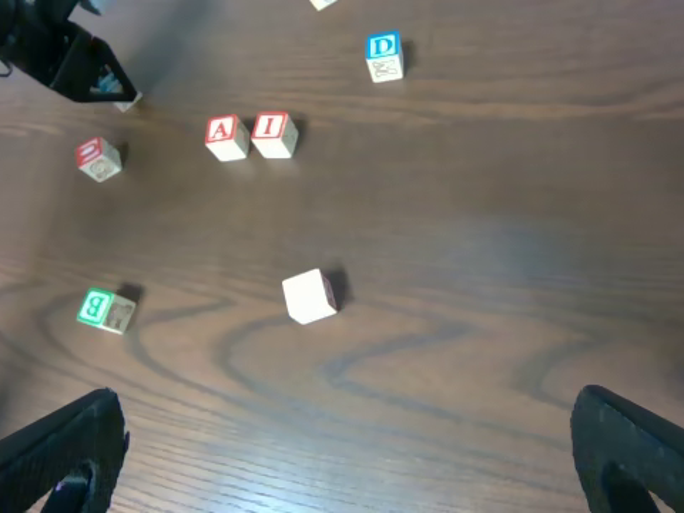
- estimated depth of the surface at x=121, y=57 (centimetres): 57
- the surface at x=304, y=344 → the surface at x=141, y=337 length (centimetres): 15
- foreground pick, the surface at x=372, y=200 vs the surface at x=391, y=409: surface at x=391, y=409
